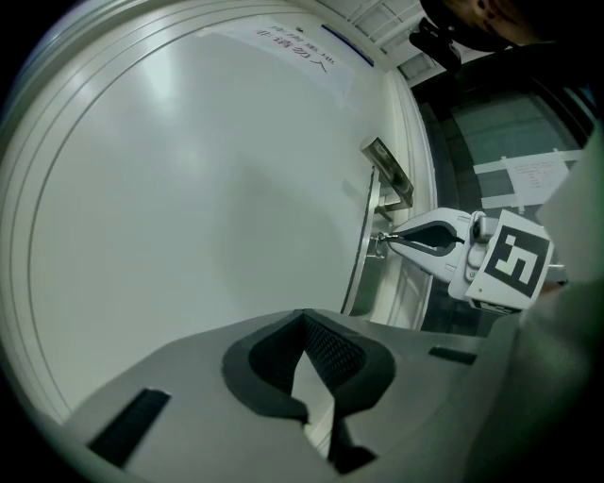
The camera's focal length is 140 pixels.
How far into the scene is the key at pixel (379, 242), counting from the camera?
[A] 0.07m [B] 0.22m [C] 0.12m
[B] 0.22m

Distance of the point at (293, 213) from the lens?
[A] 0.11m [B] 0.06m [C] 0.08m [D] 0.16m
[D] 0.16m

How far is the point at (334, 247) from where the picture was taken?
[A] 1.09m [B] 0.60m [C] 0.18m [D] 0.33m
[C] 0.18m

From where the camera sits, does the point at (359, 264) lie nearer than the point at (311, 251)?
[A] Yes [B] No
[B] No

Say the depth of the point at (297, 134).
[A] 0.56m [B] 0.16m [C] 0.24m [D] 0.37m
[B] 0.16m

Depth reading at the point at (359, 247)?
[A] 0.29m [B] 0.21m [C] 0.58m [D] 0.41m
[B] 0.21m

